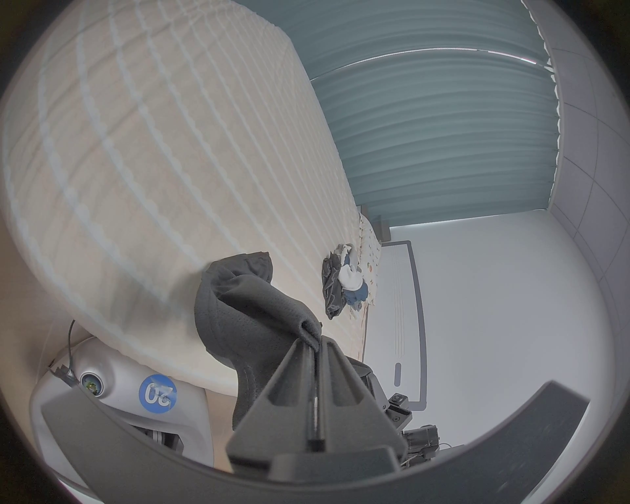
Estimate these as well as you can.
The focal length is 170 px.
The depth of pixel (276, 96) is 46.9 centimetres.
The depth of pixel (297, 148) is 58.0 centimetres.
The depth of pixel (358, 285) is 75.9 centimetres.
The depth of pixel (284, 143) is 50.1 centimetres.
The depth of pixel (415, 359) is 89.8 centimetres.
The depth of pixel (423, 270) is 135.8 centimetres.
